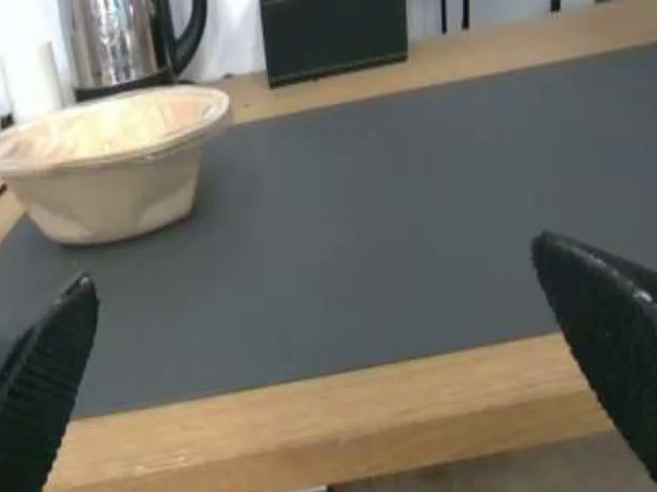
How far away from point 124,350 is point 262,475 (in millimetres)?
112

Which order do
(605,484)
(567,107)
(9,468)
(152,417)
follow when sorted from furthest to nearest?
1. (605,484)
2. (567,107)
3. (152,417)
4. (9,468)

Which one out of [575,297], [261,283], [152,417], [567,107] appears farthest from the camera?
[567,107]

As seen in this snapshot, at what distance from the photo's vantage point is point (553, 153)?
16.82 inches

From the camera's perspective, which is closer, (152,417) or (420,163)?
(152,417)

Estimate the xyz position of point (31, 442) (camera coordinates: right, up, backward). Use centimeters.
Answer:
(-5.0, -2.5, -8.4)

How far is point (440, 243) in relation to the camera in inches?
13.33

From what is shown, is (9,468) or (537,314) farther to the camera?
(537,314)

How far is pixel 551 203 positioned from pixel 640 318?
285 mm

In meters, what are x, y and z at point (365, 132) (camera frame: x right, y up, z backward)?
(0.036, 0.083, -0.523)

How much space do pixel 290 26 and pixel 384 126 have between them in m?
0.239

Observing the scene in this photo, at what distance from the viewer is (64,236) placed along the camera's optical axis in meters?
0.389

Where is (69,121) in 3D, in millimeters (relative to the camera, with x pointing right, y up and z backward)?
(-235, 85, -457)

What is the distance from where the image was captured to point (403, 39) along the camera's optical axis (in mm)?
739

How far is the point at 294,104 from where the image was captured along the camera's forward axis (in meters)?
0.642

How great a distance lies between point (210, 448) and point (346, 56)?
575mm

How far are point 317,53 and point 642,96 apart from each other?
1.247 ft

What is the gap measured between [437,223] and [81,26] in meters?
0.522

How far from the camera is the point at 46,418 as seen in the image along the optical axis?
0.089 metres

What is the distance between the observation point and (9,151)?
403mm

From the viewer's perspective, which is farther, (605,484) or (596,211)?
(605,484)

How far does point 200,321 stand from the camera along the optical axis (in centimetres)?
30.1

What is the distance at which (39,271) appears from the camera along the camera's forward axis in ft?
1.233
